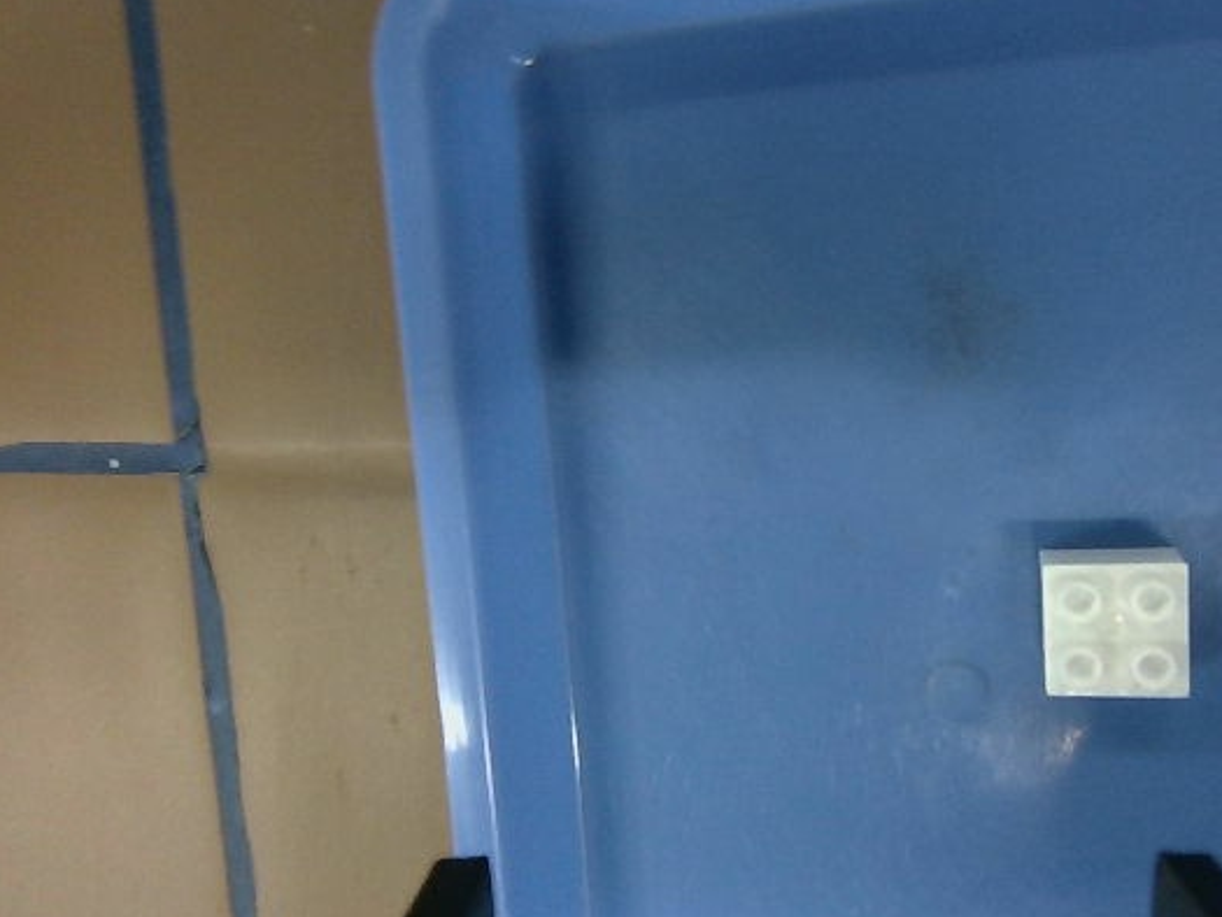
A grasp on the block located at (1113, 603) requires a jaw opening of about 3 centimetres.
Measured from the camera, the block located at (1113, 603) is 25 centimetres away.
